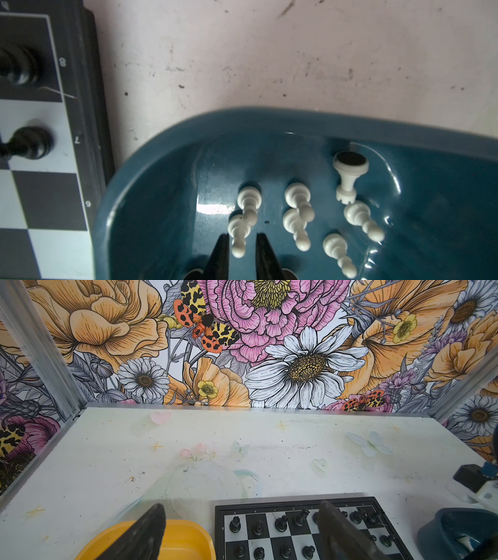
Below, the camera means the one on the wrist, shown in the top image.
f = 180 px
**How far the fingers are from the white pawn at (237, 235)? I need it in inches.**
Estimated at 0.8 inches.

